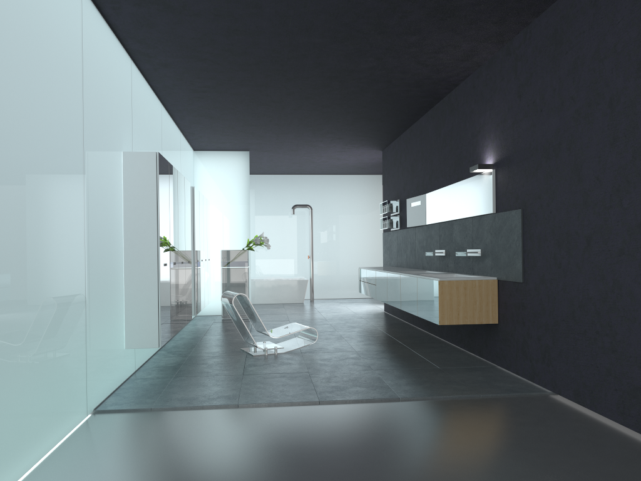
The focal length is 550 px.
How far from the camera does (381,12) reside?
5520mm

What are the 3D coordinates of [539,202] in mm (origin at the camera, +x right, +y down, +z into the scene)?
(2244, -511, 5676)

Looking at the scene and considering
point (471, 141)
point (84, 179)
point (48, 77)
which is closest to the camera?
point (48, 77)

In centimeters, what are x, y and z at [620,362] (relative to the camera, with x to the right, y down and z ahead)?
(239, 87, 442)

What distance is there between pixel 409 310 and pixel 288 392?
2889 millimetres

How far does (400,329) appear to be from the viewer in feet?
32.9

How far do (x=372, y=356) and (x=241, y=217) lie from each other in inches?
245

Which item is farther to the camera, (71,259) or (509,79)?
(509,79)

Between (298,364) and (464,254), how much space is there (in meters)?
2.57

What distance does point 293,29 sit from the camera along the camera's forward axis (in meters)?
5.89

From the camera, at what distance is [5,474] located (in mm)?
3348

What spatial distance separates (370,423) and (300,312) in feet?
27.9

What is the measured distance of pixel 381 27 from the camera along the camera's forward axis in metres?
5.89

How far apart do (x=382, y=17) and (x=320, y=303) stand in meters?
10.5

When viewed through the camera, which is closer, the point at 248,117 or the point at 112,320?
the point at 112,320

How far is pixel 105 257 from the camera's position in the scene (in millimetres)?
5511

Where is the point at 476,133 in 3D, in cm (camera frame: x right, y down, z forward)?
(206, -158, 733)

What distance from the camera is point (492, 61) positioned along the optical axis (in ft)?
22.3

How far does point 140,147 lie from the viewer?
7.16 m

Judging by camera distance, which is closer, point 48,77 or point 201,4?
point 48,77

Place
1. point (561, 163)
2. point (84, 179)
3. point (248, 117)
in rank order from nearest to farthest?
point (84, 179)
point (561, 163)
point (248, 117)

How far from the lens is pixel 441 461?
3.77 m

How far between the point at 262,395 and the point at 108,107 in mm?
3322
